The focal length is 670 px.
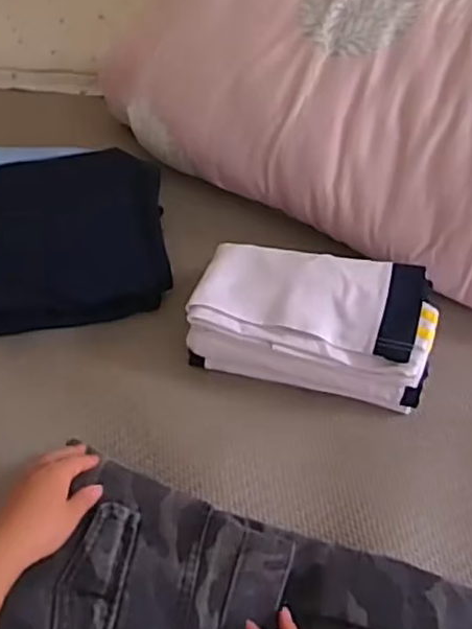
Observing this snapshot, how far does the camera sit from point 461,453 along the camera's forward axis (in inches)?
27.69

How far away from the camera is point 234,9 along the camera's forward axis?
833mm

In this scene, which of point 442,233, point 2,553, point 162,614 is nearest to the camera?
point 2,553

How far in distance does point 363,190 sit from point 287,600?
0.448 metres

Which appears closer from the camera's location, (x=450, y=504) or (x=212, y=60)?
(x=450, y=504)

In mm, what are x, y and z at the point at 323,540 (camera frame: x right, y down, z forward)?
(83, 207, 651)

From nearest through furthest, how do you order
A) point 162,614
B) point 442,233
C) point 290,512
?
1. point 162,614
2. point 290,512
3. point 442,233

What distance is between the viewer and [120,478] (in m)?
0.653

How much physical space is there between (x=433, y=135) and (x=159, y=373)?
426 mm

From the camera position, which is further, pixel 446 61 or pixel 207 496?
pixel 446 61

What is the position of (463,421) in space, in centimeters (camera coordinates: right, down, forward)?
(24.3, 11.0, 72.0)

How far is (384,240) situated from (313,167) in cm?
12.5

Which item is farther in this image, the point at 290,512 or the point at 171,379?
the point at 171,379

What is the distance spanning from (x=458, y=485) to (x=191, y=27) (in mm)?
632

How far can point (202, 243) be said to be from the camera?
93.8cm

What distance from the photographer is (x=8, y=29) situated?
1139 millimetres

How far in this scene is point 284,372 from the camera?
2.372ft

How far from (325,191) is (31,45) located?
648mm

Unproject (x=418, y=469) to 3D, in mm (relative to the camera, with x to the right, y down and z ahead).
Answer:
(186, 153, 695)

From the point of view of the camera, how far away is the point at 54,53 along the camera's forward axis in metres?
1.111

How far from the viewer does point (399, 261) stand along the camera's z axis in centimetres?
78.8

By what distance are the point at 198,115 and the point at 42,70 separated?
415 millimetres

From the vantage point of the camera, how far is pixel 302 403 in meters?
0.747
